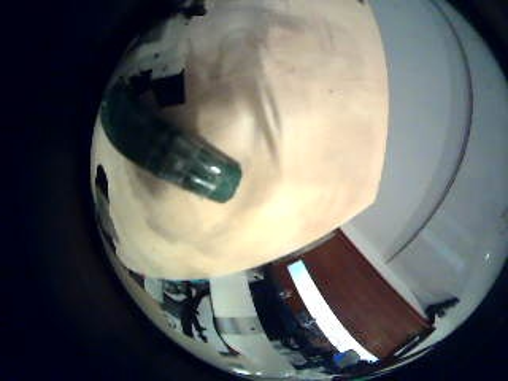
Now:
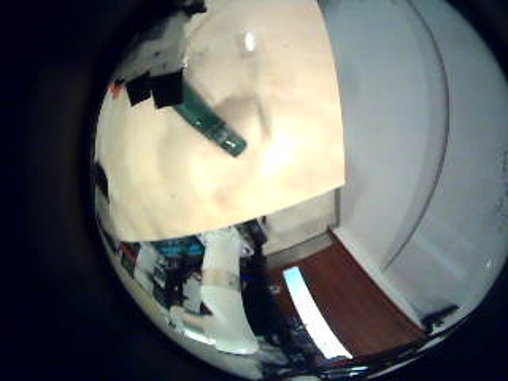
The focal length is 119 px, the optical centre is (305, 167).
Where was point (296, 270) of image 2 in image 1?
[300, 265]
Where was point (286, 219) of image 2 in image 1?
hidden
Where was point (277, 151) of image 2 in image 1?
[301, 179]
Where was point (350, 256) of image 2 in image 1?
[353, 248]
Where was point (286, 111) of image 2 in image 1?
[321, 100]
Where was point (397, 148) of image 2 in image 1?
[413, 143]
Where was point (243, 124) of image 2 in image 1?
[226, 133]
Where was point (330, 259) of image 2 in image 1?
[334, 252]
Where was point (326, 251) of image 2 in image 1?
[329, 244]
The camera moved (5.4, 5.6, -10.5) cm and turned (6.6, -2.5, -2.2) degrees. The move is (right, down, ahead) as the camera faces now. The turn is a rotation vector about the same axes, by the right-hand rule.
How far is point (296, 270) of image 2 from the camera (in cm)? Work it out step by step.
Same point in image 1: (300, 265)
Lens distortion: too large to triangulate
Depth by eye ≈ 108.1 cm
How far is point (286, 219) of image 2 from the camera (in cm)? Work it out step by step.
Same point in image 1: hidden, so can't triangulate
Depth by eye ≈ 120.7 cm
